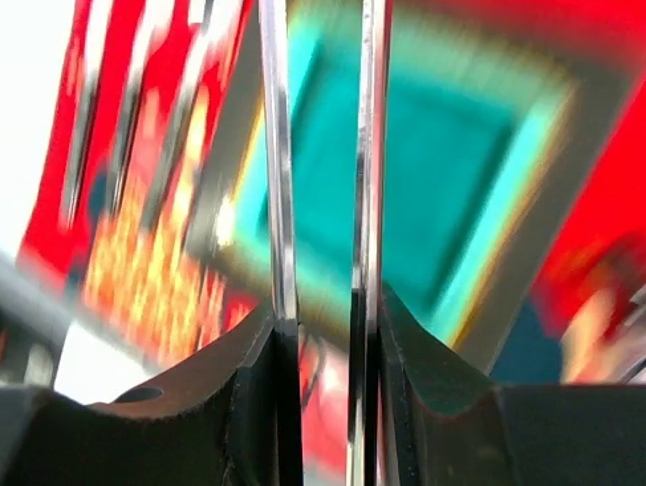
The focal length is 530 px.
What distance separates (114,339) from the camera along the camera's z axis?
1.391 feet

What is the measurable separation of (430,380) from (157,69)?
337 mm

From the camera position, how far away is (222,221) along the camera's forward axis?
34.9 centimetres

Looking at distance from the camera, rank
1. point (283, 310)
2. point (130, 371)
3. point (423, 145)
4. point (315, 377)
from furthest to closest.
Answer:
point (130, 371)
point (315, 377)
point (423, 145)
point (283, 310)

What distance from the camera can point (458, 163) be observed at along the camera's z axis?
269mm

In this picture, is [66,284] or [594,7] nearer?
[594,7]

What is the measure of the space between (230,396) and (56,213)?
411 mm

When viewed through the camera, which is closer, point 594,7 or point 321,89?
point 594,7

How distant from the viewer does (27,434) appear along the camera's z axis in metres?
0.034

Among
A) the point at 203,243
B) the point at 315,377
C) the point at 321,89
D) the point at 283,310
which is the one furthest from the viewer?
the point at 203,243

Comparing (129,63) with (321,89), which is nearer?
(321,89)

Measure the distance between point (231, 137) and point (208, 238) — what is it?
70mm

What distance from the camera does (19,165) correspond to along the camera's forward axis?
1.497ft

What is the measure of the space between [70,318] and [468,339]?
32.8cm

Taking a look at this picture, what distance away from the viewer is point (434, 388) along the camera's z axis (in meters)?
0.074

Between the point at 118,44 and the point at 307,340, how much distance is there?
24.4 centimetres

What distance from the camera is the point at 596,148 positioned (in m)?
0.237

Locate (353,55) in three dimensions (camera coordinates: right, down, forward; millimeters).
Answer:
(17, -104, 285)

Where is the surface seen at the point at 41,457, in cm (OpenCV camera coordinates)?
(-1.8, 1.4, 3.5)

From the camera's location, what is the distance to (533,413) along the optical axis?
32mm

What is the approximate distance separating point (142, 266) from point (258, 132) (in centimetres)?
14.3

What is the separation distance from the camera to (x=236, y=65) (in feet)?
1.068

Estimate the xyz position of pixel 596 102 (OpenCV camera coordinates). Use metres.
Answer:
(0.127, -0.065, 0.233)
